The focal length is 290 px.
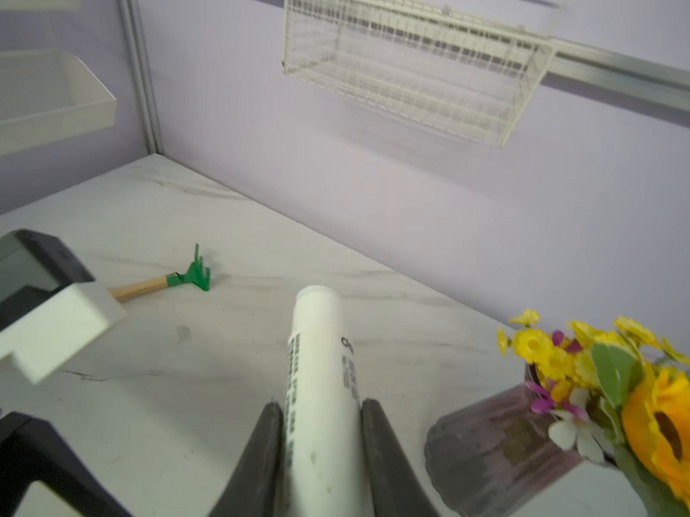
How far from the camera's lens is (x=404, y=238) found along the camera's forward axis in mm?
602

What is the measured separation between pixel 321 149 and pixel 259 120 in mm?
153

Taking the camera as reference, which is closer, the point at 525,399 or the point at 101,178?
the point at 525,399

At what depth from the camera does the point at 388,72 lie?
448 millimetres

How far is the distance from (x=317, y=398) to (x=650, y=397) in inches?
7.94

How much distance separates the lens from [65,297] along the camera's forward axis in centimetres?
9.6

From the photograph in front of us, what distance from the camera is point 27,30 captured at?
17.93 inches

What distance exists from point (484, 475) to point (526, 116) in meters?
0.424

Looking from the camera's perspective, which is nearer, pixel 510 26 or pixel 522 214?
pixel 510 26

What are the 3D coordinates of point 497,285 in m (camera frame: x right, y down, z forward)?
(0.282, 0.046, 0.574)

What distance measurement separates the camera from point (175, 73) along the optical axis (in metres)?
0.620

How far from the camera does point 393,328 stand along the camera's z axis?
51.6 centimetres

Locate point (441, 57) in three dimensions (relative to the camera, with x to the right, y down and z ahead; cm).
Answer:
(13.2, -26.1, 41.2)

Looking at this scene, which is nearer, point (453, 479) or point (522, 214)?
point (453, 479)

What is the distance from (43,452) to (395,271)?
583 mm

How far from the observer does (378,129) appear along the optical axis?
51.5cm

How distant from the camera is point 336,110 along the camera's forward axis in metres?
0.526
